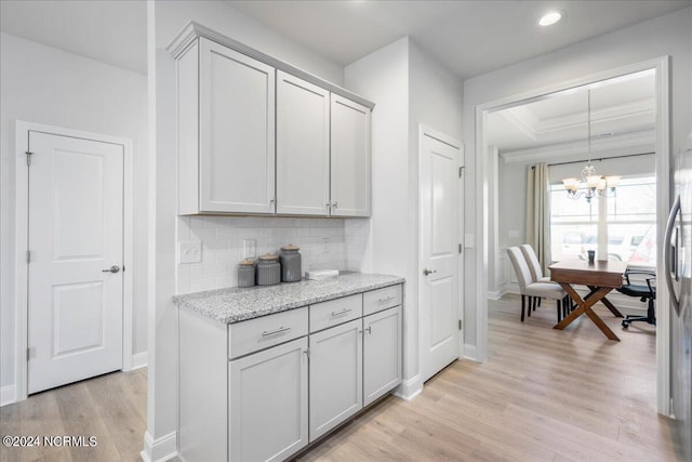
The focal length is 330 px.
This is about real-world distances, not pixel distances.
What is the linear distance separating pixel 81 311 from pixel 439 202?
325 cm

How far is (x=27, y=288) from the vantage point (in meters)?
2.56

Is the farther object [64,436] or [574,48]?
[574,48]

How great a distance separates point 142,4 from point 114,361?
2.91 m

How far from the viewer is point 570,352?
342 centimetres

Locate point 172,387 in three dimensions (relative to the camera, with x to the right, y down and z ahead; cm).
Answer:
(-102, 92, 192)

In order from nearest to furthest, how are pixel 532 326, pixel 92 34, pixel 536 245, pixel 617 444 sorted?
pixel 617 444
pixel 92 34
pixel 532 326
pixel 536 245

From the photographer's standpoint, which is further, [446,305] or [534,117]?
[534,117]

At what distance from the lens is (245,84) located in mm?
1931

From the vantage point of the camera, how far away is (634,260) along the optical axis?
5.29 meters

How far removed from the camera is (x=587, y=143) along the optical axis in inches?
215

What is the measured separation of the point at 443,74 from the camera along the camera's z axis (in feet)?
9.89

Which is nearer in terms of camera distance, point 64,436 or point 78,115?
point 64,436

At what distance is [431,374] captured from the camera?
2799 millimetres

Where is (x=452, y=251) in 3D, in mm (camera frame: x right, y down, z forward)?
(1010, 195, 3098)

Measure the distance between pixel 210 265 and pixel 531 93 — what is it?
117 inches

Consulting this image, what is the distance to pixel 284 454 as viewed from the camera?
1.72 metres

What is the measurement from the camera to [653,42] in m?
2.35

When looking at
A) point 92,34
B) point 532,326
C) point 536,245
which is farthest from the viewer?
point 536,245

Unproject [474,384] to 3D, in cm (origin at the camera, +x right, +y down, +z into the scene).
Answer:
(107, 128, 271)

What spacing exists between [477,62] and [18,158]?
3.87 meters

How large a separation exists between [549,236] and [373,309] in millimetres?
5152

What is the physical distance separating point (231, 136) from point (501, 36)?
2.22m
